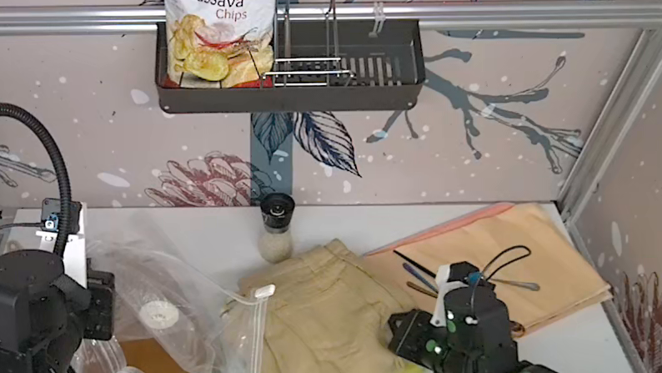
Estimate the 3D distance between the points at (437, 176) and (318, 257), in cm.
39.4
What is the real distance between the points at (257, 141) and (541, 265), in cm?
58.6
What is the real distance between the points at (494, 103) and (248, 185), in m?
0.497
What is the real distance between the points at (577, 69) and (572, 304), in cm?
41.7
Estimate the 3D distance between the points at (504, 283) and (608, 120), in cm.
34.9
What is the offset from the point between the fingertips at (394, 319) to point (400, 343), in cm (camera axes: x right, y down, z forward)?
-1.9, 2.0, -11.0
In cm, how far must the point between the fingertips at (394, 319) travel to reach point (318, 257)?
18.3
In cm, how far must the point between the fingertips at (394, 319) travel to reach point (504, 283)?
34.5
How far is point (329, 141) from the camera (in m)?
1.198
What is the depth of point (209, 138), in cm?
117.8
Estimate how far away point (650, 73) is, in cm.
100.6
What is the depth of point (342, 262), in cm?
97.8
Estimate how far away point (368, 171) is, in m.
1.243
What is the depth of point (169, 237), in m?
1.178
